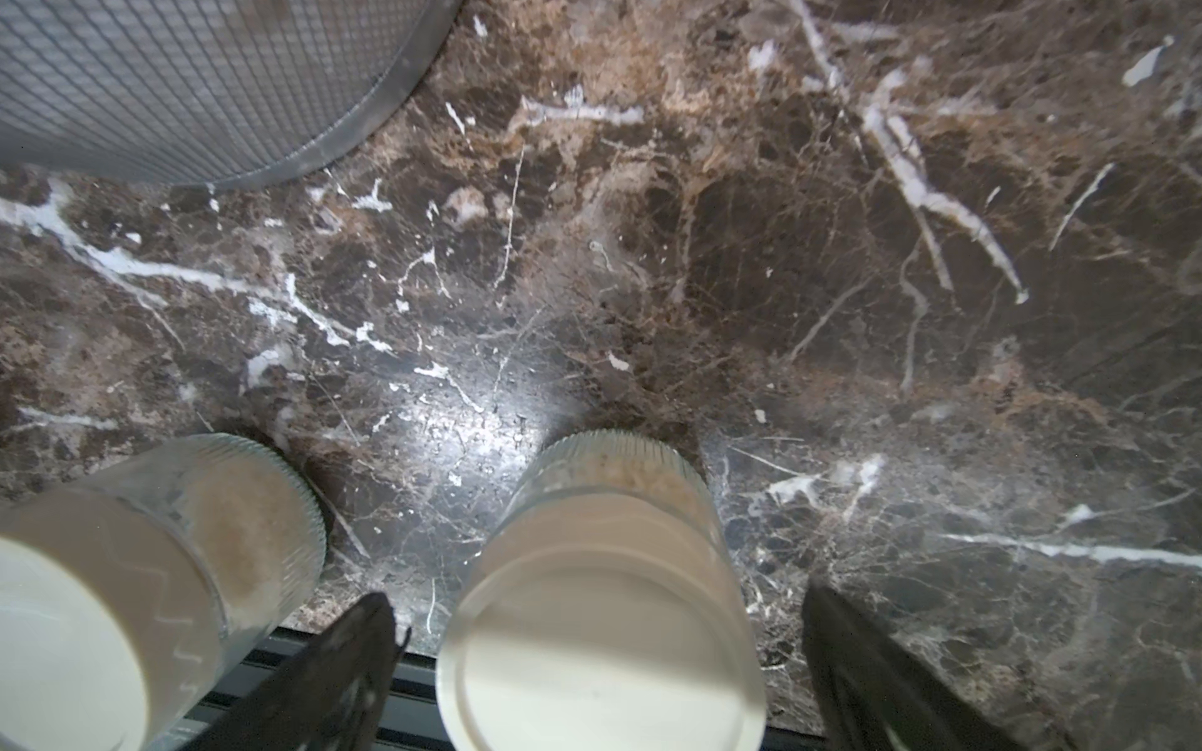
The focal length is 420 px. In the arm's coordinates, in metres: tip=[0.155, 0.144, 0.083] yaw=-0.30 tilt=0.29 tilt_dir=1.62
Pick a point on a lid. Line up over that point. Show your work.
Lid: at (590, 661)
Going straight down, the gripper lands at: (601, 613)
Offset right in the image ≈ -0.003 m
Offset up in the image ≈ -0.011 m
Image right, in the arm's axes = (cos(yaw), sin(yaw)) = (cos(-0.30), sin(-0.30)) = (0.955, -0.296)
Image up, in the arm's axes = (-sin(yaw), cos(yaw)) = (0.296, 0.955)
Move = offset right × image right + offset up × image up = -0.003 × (0.955, -0.296) + (-0.011) × (0.296, 0.955) = (-0.006, -0.010) m
Target = tip + move = (0.155, 0.144) + (-0.006, -0.010) = (0.149, 0.134) m
Length of the move = √((-0.006)² + (-0.010)²) = 0.012 m
Lined up before moving (within 0.02 m)? 0.012 < 0.02, so yes
